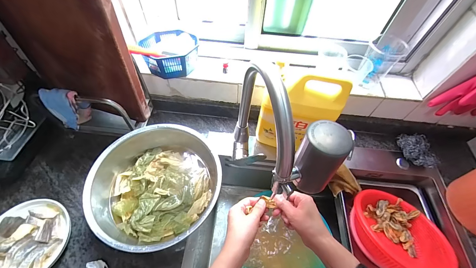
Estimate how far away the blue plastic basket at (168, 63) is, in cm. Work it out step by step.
Opposite edges: (137, 44), (198, 44)
Real span ≈ 16.5 cm
Span in pixels = 198 - 137 = 61 px
Focal length ≈ 220 px
Depth = focal length · real span / span in pixels = 220 · 16.5 / 61 = 59.5 cm
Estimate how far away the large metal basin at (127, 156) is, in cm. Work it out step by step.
Opposite edges: (82, 190), (220, 190)
Real span ≈ 32.6 cm
Span in pixels = 220 - 82 = 138 px
Depth = focal length · real span / span in pixels = 220 · 32.6 / 138 = 52.0 cm
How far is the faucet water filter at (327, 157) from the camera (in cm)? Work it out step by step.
Opposite edges: (337, 123), (304, 193)
Real span ≈ 11.5 cm
Span in pixels = √((337 - 304)² + (193 - 123)²) = 77 px
Depth = focal length · real span / span in pixels = 220 · 11.5 / 77 = 32.9 cm
